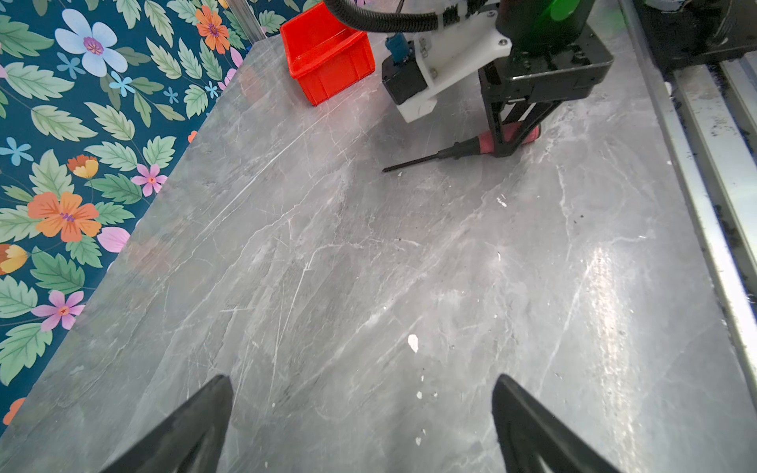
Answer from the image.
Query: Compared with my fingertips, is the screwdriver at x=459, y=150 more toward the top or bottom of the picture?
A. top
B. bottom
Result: A. top
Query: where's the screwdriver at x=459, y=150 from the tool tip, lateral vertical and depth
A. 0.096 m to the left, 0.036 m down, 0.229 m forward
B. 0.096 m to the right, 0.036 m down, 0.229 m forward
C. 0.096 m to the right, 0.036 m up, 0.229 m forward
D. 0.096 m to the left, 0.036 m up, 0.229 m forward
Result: C. 0.096 m to the right, 0.036 m up, 0.229 m forward
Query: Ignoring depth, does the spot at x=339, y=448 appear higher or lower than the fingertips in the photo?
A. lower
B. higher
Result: A. lower
